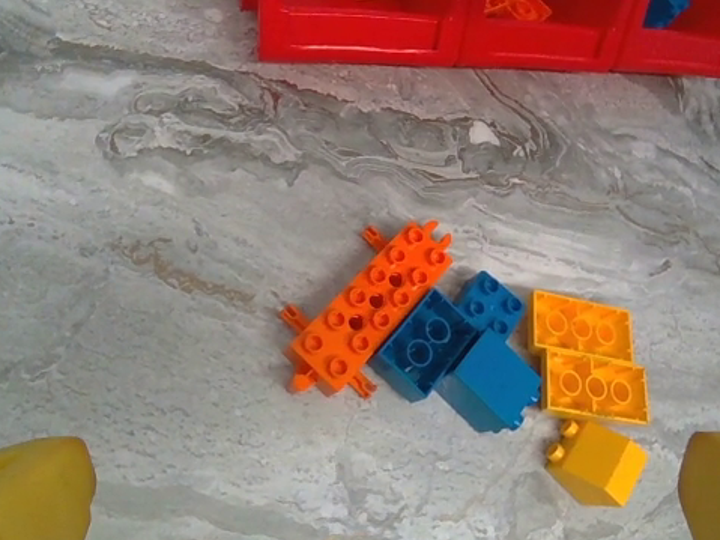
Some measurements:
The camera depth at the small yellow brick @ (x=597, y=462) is 11.6 inches.
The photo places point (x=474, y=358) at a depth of 11.3 inches.
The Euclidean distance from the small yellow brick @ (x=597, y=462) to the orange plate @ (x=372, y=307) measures 5.4 inches.
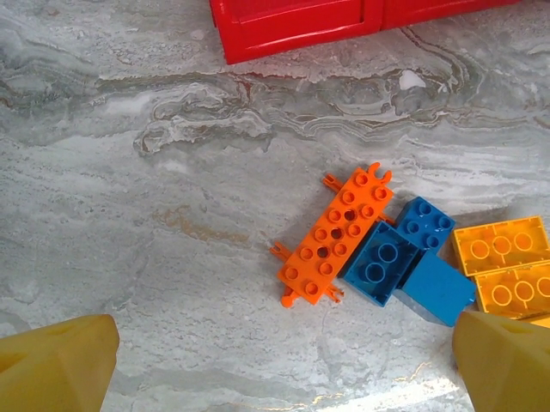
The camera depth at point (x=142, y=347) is 8.8 inches.
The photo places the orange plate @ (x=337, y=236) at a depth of 9.1 inches.
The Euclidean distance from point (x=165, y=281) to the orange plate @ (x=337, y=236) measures 4.9 inches.
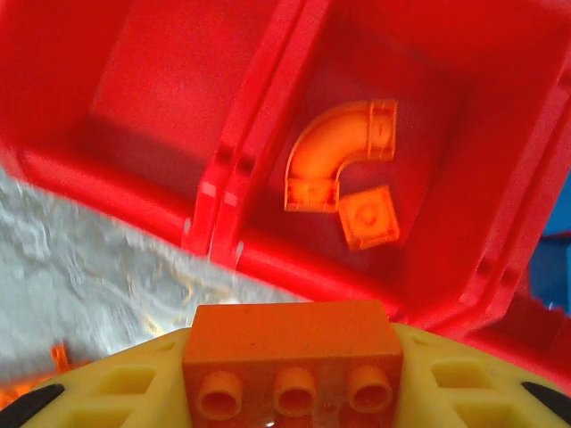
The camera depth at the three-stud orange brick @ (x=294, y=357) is 2.9 inches.
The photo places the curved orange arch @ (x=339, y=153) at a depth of 8.0 inches.
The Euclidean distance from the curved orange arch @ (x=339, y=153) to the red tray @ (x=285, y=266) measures 2.9 inches.
